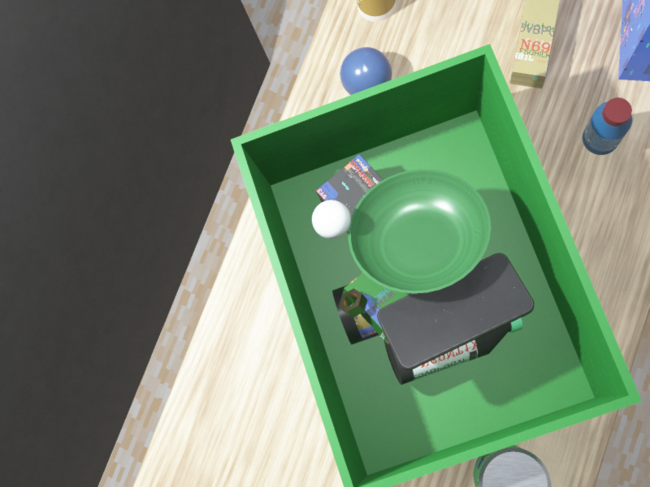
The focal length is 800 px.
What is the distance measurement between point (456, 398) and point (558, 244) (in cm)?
23.4

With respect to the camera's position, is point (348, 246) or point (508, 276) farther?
point (348, 246)

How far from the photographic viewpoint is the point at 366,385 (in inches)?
38.13

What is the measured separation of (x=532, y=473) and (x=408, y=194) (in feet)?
1.077

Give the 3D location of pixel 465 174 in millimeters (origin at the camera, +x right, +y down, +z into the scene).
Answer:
(177, -87, 1006)

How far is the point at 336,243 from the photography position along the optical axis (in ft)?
3.312

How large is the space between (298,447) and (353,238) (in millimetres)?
276

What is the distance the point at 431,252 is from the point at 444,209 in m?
0.055

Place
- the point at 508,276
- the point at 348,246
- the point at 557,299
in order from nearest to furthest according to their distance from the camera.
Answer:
the point at 508,276, the point at 557,299, the point at 348,246

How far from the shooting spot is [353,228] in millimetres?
882

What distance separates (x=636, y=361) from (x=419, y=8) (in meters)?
1.061

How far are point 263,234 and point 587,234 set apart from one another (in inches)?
15.93

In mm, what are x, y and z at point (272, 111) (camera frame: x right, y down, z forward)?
(-131, -329, 1989)

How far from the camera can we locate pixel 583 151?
0.995 meters

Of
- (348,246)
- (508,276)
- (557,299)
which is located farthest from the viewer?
(348,246)

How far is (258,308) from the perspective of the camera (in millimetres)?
1008

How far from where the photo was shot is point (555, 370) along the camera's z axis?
0.944 metres

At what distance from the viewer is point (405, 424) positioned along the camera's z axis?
953 mm

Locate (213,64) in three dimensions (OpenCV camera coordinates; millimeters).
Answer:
(-235, -377, 1678)

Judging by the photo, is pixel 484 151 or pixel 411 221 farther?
pixel 484 151

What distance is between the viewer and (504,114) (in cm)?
87.1

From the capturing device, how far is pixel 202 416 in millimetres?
990
